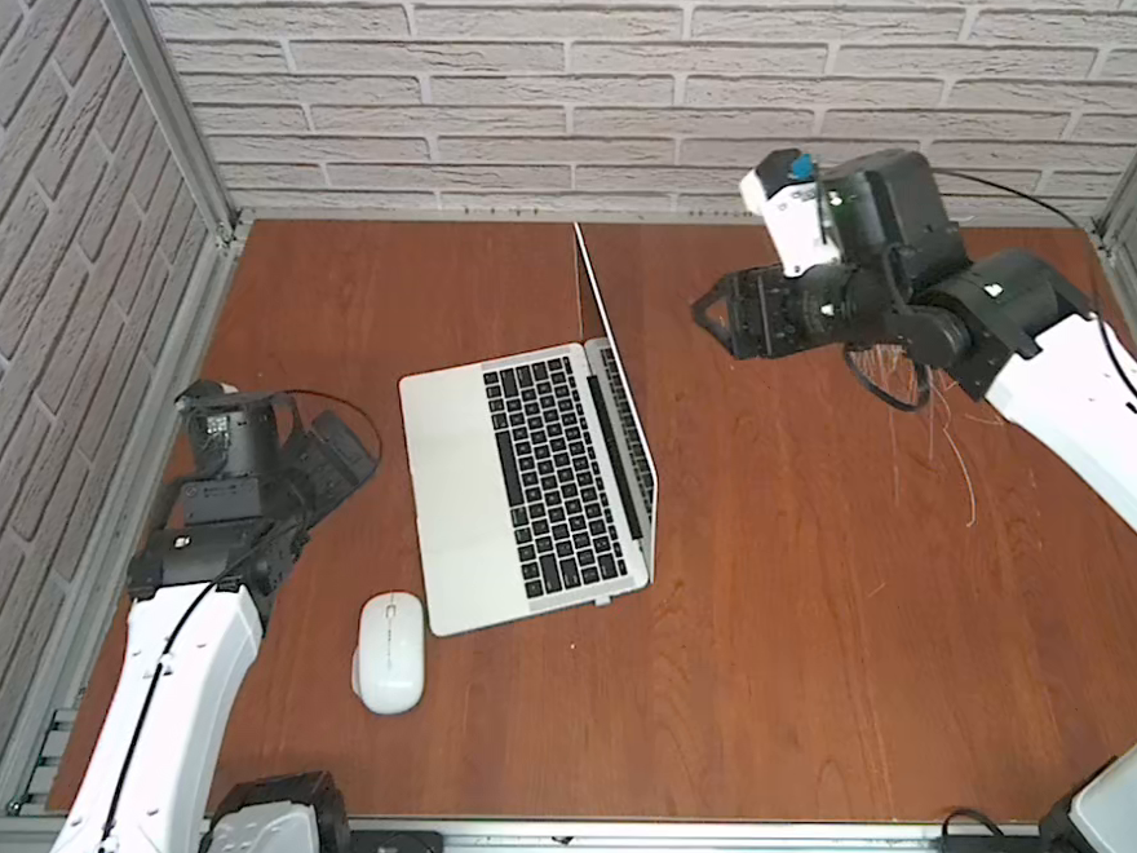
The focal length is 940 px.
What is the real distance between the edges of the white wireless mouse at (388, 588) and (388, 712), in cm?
10.9
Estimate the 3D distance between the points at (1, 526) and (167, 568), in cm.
39.4
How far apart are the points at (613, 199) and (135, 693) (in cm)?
87.1
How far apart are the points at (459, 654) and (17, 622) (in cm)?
40.8
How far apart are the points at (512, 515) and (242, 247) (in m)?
0.542
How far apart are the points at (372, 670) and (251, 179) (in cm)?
68.5
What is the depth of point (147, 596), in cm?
54.2
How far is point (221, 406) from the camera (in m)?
0.625
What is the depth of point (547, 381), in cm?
106.2
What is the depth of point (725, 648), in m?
0.884
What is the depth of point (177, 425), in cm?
105.2
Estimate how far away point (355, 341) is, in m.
1.108
